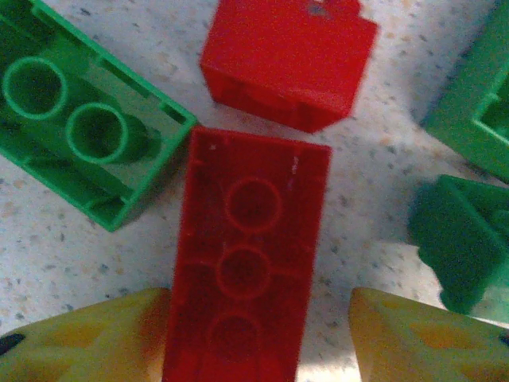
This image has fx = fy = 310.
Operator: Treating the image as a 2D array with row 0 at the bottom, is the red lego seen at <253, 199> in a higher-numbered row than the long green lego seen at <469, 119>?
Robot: no
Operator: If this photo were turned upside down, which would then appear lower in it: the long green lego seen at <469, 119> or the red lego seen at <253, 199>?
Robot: the long green lego
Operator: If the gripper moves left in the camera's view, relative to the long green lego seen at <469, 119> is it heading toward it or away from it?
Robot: away from it
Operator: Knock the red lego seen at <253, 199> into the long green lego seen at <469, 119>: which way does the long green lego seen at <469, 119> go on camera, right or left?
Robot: right
